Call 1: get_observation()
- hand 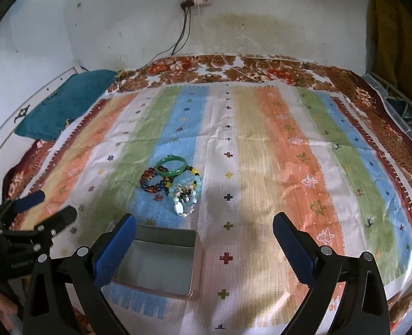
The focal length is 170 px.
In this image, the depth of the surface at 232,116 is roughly 50.5 centimeters.
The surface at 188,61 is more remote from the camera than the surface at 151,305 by 67.8 centimeters.
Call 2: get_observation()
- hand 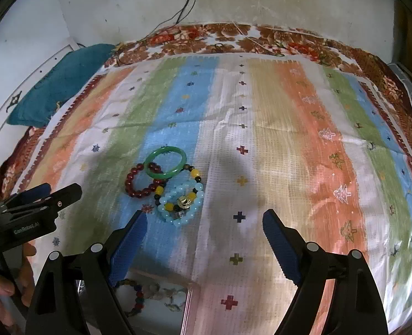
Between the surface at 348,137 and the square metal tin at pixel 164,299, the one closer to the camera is the square metal tin at pixel 164,299.
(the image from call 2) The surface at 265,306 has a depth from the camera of 14.3 centimeters.
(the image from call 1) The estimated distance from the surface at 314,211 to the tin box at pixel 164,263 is 29.2 centimeters.
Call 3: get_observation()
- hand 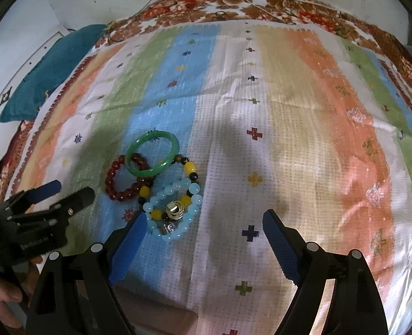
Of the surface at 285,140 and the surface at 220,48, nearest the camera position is the surface at 285,140.
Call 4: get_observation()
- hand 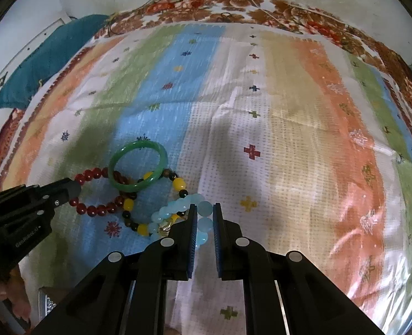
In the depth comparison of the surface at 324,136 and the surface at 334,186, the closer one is the surface at 334,186.
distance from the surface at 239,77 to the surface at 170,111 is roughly 12.8 centimeters
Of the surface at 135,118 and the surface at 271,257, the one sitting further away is the surface at 135,118.
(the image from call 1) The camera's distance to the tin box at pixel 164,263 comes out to 23.8 centimeters.
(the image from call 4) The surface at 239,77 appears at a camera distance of 24.8 centimeters.
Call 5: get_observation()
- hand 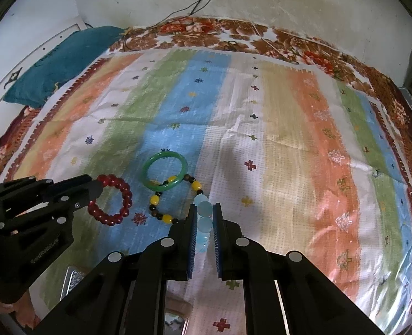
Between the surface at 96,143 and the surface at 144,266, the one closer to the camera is the surface at 144,266.
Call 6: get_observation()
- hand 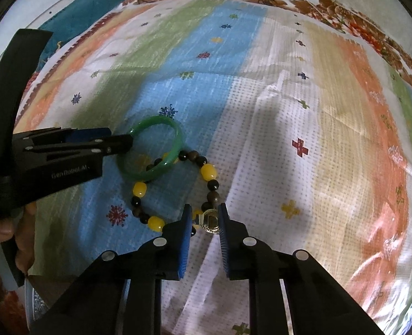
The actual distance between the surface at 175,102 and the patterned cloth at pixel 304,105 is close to 14.4 centimeters.
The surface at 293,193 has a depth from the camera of 12.8 centimeters.
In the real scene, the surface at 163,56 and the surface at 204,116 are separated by 14.4 centimeters, point to point.
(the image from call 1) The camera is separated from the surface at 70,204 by 31.8 centimeters.
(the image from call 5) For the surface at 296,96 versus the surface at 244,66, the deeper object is the surface at 244,66.
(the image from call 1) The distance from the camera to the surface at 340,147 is 38.7 centimeters.
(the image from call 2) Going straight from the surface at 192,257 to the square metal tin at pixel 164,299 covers 7.3 centimeters.
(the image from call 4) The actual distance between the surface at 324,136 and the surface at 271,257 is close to 19.8 centimeters.
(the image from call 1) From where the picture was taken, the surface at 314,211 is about 27.7 centimeters away.
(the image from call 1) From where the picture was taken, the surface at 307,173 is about 33.9 centimeters away.
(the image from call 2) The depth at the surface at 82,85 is 57.8 centimeters.
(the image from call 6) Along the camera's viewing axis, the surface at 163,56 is 21.5 centimeters out.
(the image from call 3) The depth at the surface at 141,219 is 10.6 centimeters.
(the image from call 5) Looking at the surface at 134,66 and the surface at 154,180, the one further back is the surface at 134,66.
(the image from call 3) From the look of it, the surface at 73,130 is 28.3 centimeters from the camera.
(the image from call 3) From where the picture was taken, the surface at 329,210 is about 15.0 centimeters away.
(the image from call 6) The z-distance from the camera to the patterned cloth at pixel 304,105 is 15.7 centimeters.
